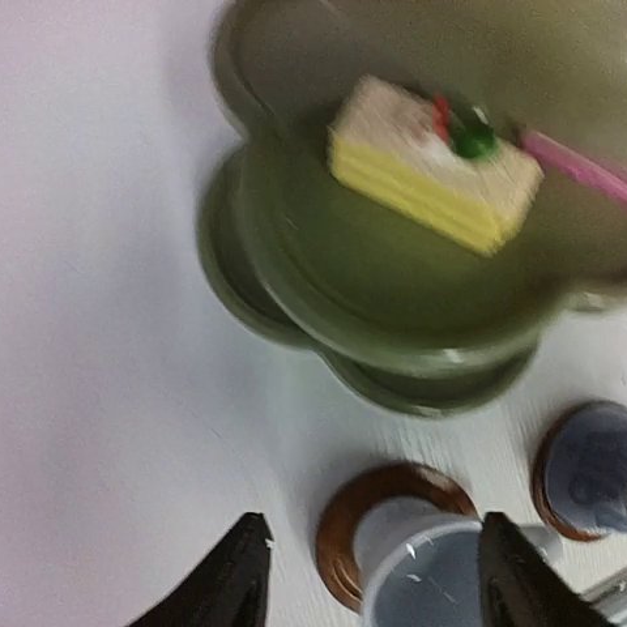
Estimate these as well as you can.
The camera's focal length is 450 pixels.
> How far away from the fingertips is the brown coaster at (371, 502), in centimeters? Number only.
18.2
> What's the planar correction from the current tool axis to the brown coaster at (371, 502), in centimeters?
0.4 left; 13.5 down
